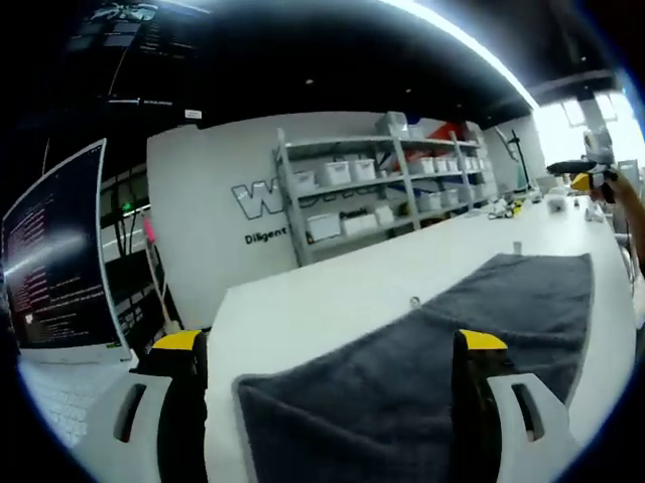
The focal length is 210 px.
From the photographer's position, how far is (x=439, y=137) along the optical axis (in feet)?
12.342

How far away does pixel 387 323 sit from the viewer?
0.368 m

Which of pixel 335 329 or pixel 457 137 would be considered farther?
pixel 457 137

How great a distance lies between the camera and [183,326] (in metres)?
2.104

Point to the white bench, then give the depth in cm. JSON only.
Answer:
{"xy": [333, 292], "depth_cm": 61.4}

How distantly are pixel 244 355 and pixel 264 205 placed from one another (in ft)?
7.966

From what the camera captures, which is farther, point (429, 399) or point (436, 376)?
point (436, 376)

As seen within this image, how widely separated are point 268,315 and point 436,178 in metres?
4.102

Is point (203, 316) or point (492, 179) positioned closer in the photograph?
point (203, 316)

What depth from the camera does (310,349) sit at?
34.3cm

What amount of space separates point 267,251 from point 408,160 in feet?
9.094

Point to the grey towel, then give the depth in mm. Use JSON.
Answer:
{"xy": [443, 342], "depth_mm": 252}

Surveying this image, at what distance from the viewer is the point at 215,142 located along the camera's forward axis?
2316 millimetres

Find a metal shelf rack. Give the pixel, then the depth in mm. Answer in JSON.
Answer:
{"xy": [383, 181], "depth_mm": 2445}

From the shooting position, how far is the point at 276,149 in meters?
2.637

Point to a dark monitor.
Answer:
(60, 252)

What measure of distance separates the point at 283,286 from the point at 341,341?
0.484 m

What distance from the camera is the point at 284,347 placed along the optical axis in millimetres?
363

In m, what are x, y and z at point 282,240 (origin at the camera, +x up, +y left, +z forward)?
(-0.001, 0.550, 2.685)

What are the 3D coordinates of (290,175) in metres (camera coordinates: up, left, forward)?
(0.659, 0.355, 2.069)

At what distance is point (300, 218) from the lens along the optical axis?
2104mm
